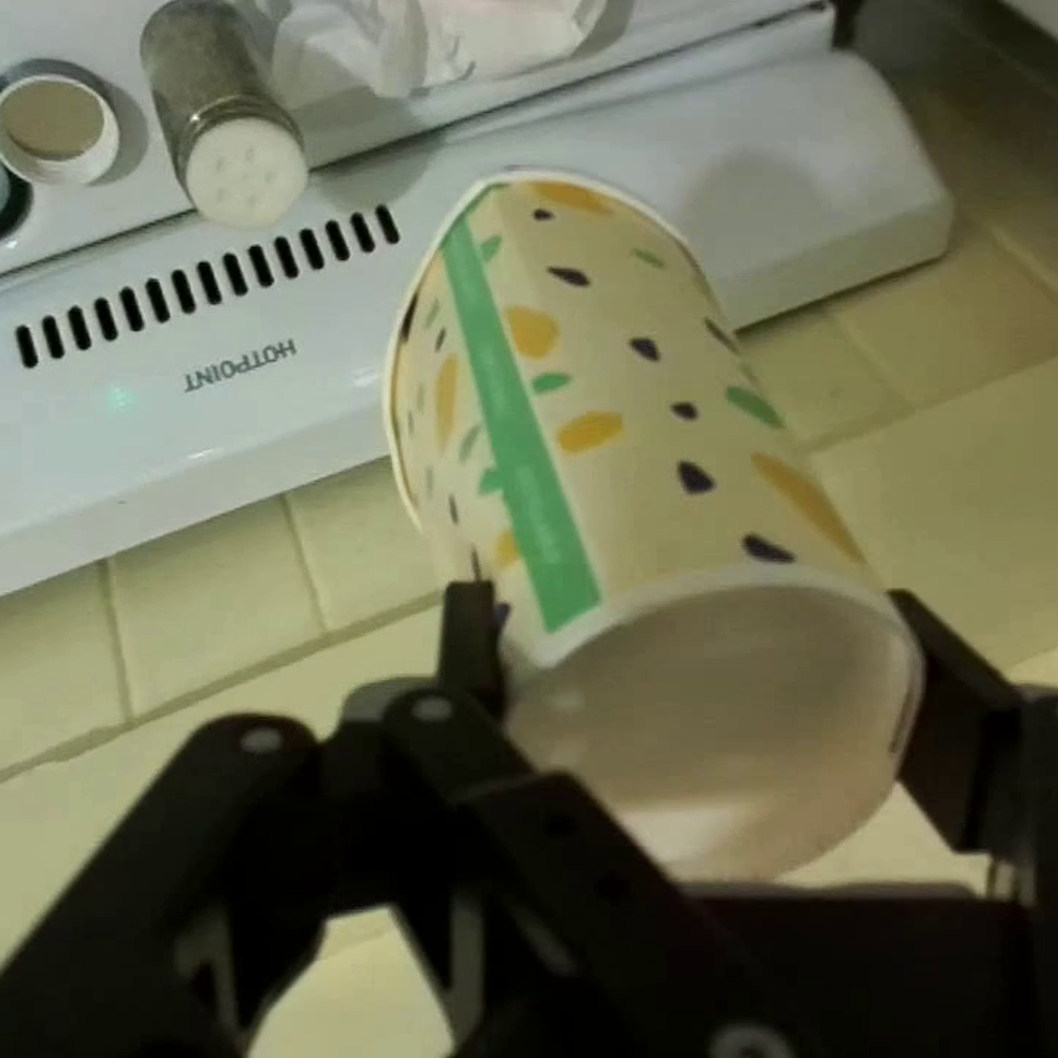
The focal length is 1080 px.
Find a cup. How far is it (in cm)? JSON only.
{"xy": [609, 490], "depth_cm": 14.3}
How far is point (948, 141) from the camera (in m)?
0.519
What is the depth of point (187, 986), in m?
0.086
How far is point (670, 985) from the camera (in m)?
0.074
